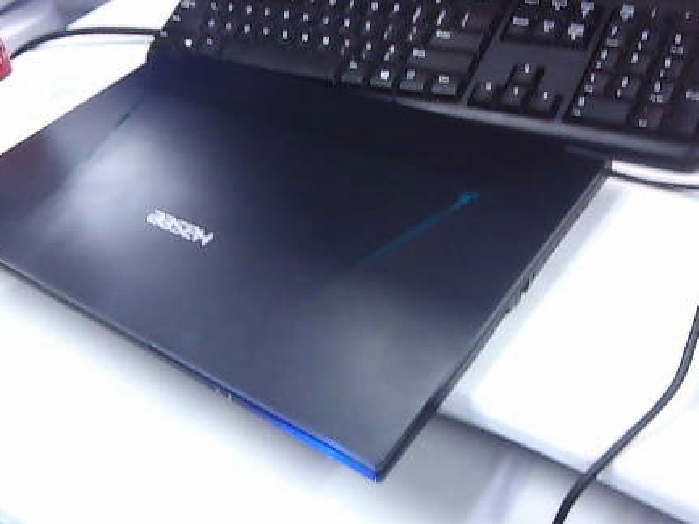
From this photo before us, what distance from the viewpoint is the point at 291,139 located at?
18.42 inches

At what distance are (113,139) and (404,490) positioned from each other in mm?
302

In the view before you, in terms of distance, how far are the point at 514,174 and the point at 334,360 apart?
0.524 ft

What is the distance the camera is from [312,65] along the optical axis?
1.804 ft

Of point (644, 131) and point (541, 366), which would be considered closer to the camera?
point (541, 366)

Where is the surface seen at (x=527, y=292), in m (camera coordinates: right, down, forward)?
(0.090, 0.016, 0.380)

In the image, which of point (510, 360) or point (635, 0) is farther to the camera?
point (635, 0)

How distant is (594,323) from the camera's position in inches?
14.28

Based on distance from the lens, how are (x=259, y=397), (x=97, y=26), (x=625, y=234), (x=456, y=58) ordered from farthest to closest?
1. (x=97, y=26)
2. (x=456, y=58)
3. (x=625, y=234)
4. (x=259, y=397)

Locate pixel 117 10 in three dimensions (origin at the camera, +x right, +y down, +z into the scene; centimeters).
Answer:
(-23.2, -25.1, 72.6)

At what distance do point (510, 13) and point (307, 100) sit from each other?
15.5 cm

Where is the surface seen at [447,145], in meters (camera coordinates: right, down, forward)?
(0.058, -0.069, 0.443)

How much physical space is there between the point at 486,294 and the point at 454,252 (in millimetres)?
32

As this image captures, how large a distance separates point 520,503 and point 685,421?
0.084m

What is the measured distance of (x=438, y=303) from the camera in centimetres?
34.9

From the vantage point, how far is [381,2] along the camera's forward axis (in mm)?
564

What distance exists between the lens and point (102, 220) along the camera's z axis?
0.424 metres

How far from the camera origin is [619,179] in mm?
446

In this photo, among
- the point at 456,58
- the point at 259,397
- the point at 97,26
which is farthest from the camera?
the point at 97,26

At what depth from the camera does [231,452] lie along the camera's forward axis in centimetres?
38.8

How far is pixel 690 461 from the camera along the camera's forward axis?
0.304 meters

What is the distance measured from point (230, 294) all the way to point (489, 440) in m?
0.153
